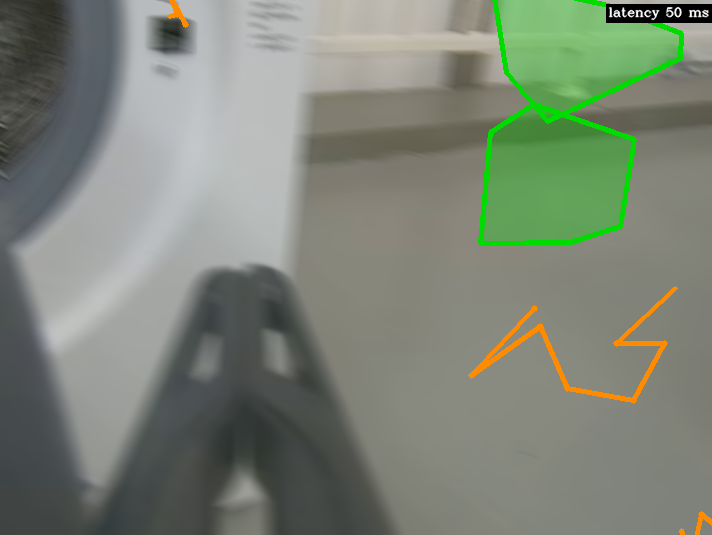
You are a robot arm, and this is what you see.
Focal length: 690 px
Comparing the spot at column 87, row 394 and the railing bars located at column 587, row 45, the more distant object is the railing bars located at column 587, row 45.
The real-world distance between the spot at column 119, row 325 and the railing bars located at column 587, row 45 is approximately 58.8in.
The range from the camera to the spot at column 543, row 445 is 32.7in.
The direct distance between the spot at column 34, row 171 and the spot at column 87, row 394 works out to 6.8in.
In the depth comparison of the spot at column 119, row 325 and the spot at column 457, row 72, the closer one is the spot at column 119, row 325.
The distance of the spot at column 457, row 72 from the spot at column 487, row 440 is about 46.5in.
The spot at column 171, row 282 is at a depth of 19.1in.
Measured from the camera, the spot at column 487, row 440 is 32.3in away.
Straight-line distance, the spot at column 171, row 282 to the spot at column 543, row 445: 20.0in.
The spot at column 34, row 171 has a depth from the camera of 16.0in.
